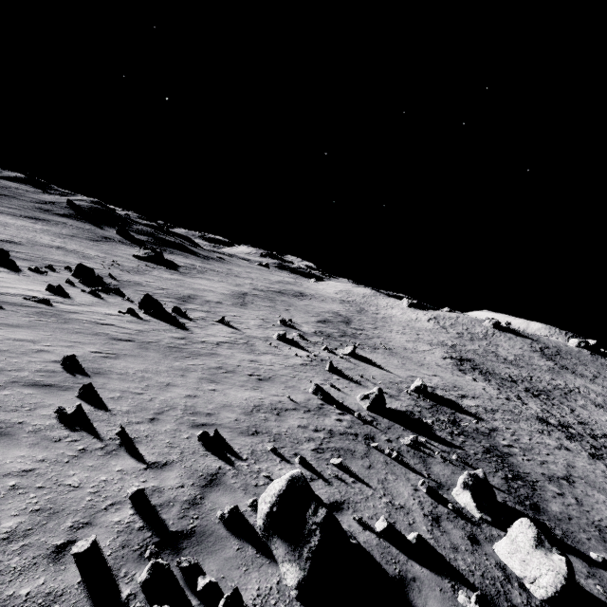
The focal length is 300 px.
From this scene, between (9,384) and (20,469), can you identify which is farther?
(9,384)

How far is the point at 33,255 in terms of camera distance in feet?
103

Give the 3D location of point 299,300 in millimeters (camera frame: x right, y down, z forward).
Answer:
(-898, -699, 63875)

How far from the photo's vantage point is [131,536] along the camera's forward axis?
4.55 meters

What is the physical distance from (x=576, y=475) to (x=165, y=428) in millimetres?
20910

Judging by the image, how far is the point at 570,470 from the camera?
16.7m

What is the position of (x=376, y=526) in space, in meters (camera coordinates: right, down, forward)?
(1.68, 5.17, 7.03)

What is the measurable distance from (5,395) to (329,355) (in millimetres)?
21177

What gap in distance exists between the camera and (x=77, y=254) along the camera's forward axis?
40.1 meters

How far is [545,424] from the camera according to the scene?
2519 centimetres

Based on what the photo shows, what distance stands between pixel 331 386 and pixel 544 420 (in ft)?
71.8

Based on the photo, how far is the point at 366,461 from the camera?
10.4 metres

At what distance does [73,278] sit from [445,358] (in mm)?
45103

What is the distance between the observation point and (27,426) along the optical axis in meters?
6.11

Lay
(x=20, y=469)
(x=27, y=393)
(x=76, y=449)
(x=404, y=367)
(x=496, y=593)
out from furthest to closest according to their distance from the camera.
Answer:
(x=404, y=367) → (x=27, y=393) → (x=496, y=593) → (x=76, y=449) → (x=20, y=469)

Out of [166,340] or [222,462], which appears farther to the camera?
[166,340]

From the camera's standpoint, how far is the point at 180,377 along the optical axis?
1180cm

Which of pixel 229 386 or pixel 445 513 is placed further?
pixel 229 386

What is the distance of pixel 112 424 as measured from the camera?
284 inches

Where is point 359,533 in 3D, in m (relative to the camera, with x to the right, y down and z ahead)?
(1.24, 5.04, 6.65)

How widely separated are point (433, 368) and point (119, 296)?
32.6 meters

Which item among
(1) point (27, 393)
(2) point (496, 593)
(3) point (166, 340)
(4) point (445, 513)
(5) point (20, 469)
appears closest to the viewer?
(5) point (20, 469)

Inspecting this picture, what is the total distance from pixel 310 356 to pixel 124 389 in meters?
15.8
